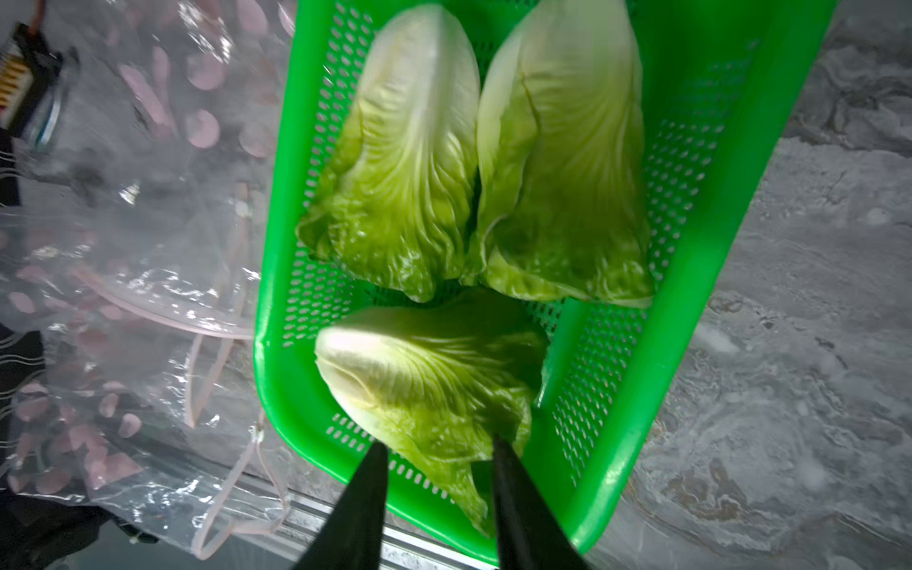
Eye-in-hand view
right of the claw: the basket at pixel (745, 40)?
yes
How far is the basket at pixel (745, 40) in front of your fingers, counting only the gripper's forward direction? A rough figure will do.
approx. 0.12 metres
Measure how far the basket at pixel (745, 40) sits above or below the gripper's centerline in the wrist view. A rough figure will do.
0.12 metres up
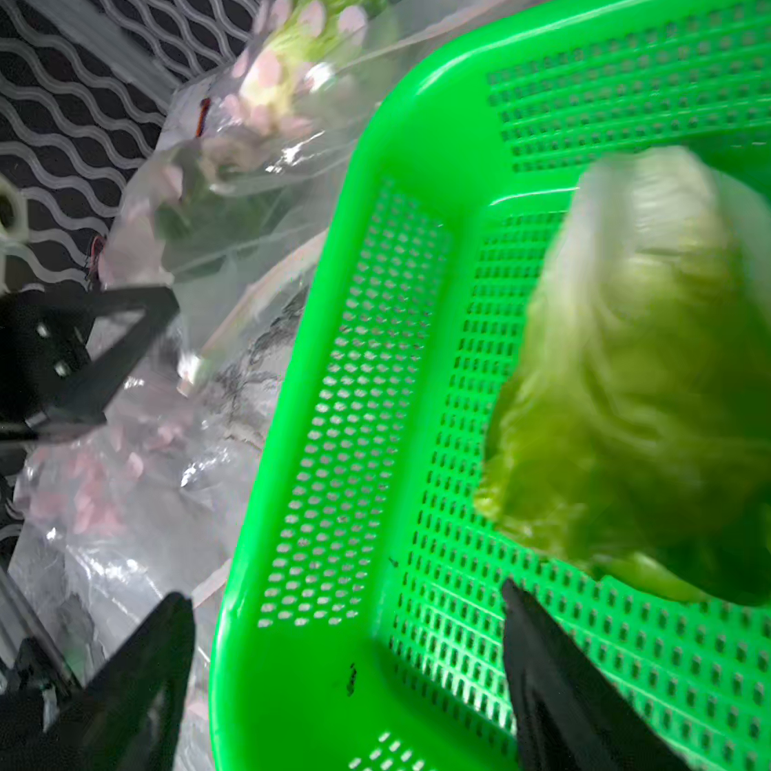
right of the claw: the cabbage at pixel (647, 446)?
yes
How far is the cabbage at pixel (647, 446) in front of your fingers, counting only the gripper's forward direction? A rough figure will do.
approx. 0.06 metres
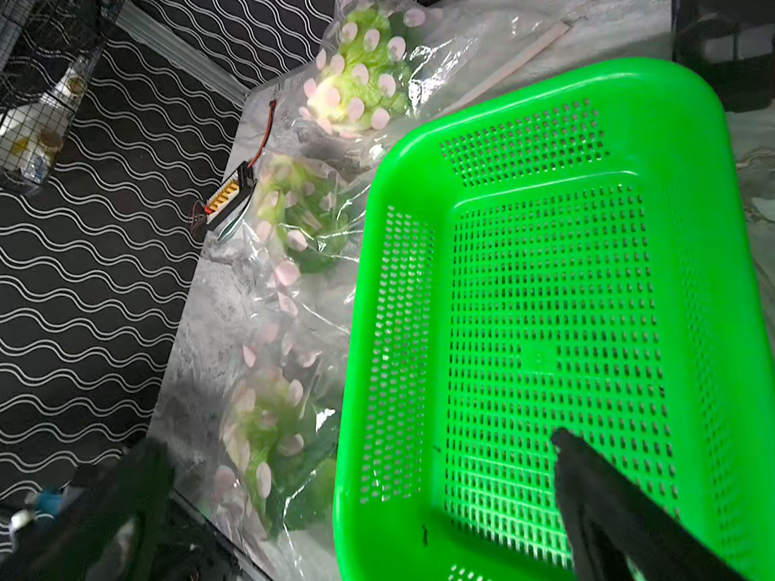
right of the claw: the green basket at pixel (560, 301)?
yes
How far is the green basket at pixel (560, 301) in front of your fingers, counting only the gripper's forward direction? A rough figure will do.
approx. 0.22 metres
